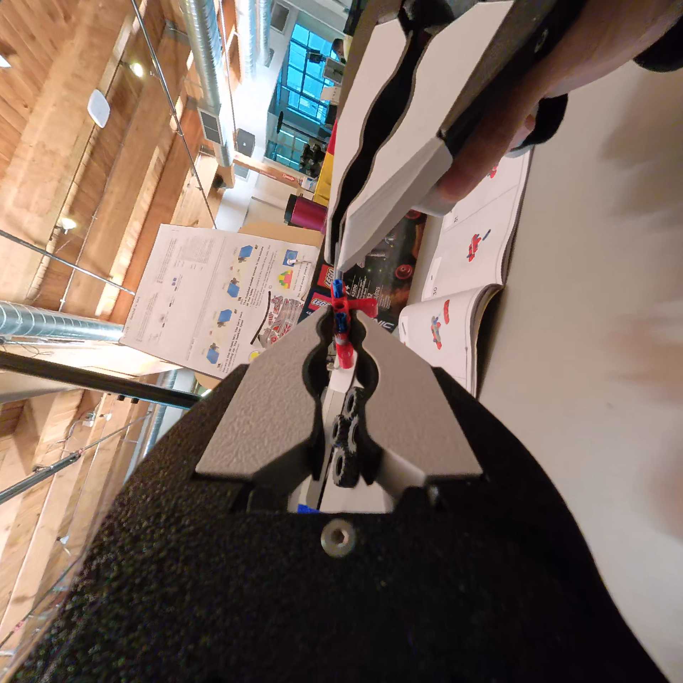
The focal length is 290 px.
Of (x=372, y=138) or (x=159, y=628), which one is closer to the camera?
(x=159, y=628)

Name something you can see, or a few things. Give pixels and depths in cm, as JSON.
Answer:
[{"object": "blue pin", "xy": [336, 285], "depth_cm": 14.2}, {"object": "board", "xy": [218, 295], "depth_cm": 56.0}]

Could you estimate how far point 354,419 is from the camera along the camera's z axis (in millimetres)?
417

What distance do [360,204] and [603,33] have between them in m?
0.108

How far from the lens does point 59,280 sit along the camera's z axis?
3.477 meters

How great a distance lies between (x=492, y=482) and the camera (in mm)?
63

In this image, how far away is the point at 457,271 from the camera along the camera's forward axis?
300mm

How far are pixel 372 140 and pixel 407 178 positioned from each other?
33 mm

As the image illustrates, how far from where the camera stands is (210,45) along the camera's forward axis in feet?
11.899

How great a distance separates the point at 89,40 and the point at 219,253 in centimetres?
409.2

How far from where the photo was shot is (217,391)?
8.6 cm

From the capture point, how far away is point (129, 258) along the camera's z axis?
15.960 ft

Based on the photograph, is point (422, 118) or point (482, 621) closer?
point (482, 621)

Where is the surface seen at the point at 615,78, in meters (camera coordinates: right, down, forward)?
(0.187, -0.180, 0.196)

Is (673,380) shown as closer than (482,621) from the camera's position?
No

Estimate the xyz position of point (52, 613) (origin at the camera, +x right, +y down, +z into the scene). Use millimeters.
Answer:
(-4837, 4540, 4790)

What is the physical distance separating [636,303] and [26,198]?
404.3cm

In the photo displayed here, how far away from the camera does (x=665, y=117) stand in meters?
0.159
